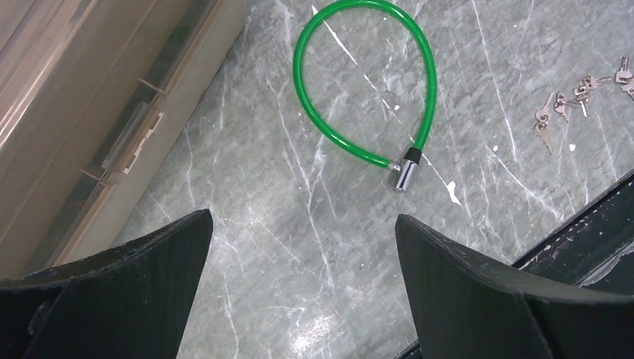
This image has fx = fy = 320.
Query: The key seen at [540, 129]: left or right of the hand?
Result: Right.
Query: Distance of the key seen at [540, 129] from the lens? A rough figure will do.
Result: About 430 mm.
